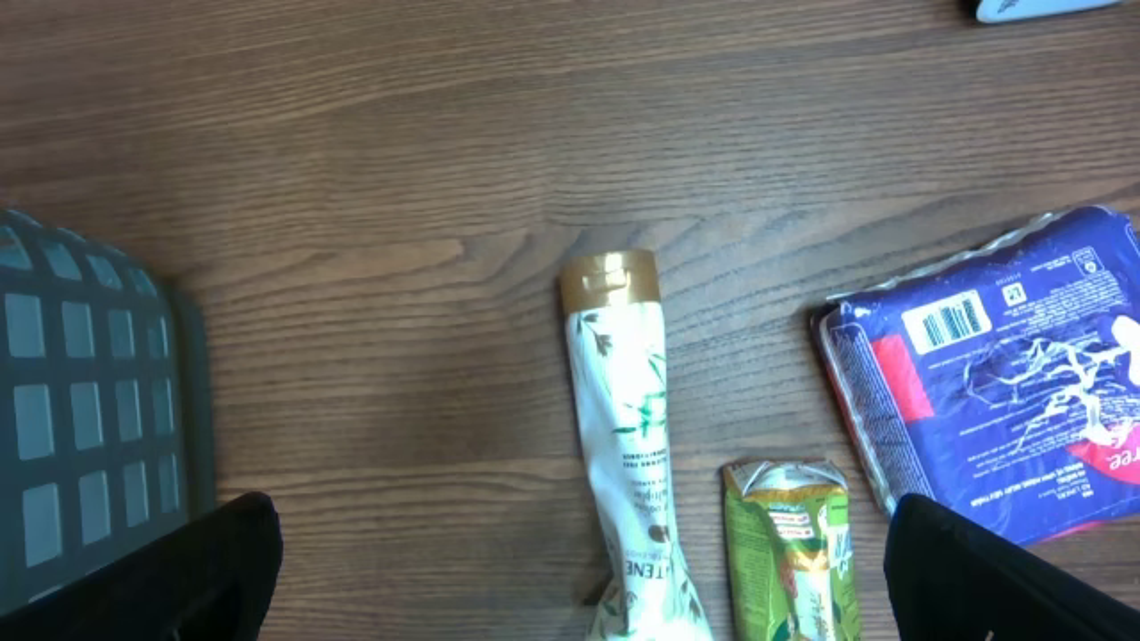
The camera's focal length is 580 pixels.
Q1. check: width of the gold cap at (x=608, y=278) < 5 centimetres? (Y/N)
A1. Y

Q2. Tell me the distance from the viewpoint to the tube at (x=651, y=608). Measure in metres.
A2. 0.248 metres

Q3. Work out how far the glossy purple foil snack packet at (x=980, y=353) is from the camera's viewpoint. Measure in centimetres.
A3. 24.3 centimetres

